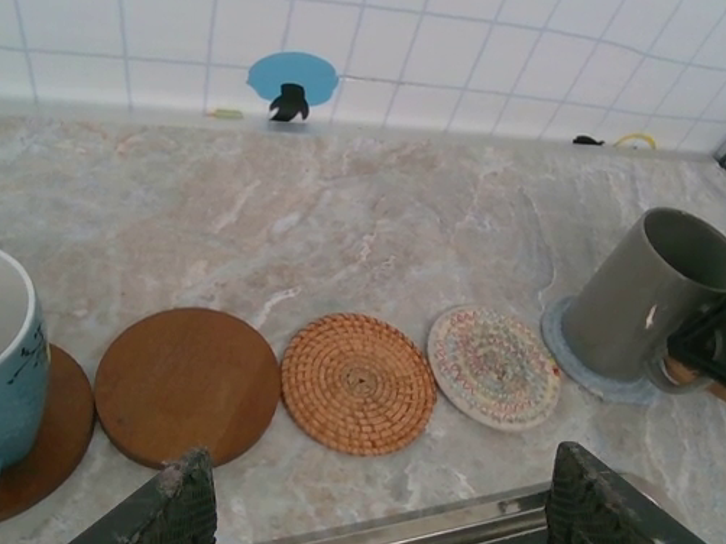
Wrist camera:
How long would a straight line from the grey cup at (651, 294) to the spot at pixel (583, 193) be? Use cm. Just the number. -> 26.7
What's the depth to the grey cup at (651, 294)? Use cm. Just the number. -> 37.4
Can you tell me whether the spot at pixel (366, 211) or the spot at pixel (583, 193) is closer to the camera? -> spot at pixel (366, 211)
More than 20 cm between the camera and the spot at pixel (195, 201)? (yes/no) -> Yes.
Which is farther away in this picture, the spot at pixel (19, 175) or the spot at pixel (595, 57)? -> spot at pixel (595, 57)
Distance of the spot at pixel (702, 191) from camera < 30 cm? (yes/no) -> No.
